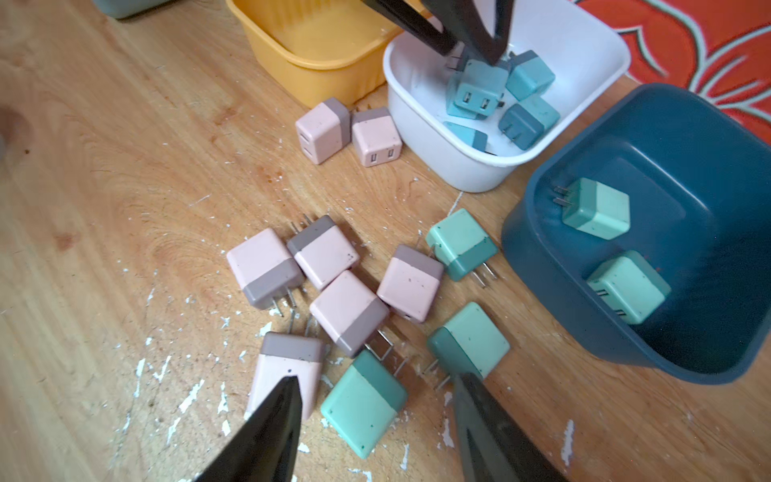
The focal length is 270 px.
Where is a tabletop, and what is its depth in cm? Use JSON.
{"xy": [125, 167], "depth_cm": 25.3}
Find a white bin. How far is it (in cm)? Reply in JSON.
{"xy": [438, 137], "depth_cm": 22.7}
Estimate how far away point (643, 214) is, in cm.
27.8
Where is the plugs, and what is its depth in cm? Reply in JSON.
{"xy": [346, 310], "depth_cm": 19.1}
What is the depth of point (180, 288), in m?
0.216
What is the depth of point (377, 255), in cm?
24.0
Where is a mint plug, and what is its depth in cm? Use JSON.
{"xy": [362, 402], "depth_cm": 17.2}
